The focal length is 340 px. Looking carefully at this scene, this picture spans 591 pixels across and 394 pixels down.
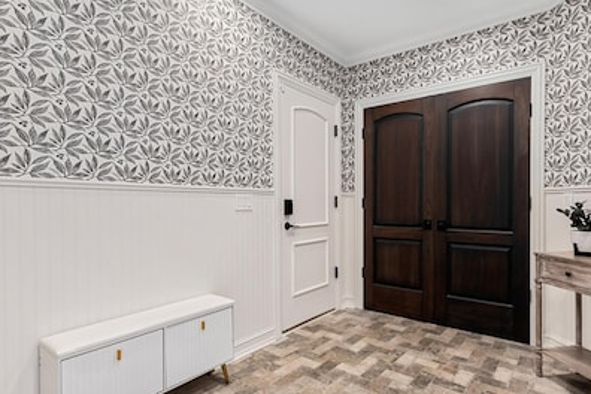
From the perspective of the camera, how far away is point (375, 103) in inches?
137

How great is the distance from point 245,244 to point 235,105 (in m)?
1.04

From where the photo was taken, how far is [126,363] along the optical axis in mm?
1728

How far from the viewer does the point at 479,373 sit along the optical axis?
7.01 ft

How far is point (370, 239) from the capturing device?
3511 millimetres

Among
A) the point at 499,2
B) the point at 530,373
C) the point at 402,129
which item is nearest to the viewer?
the point at 530,373

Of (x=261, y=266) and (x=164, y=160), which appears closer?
(x=164, y=160)

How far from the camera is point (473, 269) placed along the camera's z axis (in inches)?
111

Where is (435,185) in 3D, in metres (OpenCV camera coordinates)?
(1.29, -0.10, 3.02)

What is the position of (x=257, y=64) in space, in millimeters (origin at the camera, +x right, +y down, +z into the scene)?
(-277, -1034, 2746)

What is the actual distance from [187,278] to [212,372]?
675 millimetres

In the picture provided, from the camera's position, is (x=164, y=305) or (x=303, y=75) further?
(x=303, y=75)

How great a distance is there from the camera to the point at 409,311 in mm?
3203

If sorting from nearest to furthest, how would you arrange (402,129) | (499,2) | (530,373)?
(530,373) < (499,2) < (402,129)

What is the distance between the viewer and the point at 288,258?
9.96 ft

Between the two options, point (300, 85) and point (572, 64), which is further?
point (300, 85)

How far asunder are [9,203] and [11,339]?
59 cm

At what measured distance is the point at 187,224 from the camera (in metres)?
2.29

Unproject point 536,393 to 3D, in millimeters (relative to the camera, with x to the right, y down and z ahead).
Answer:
(1429, 1157, 1882)

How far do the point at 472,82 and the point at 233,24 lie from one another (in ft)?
6.60

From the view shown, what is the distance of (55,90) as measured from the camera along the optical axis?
175 centimetres

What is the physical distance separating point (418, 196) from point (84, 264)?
103 inches

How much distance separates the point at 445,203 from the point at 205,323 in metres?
2.19
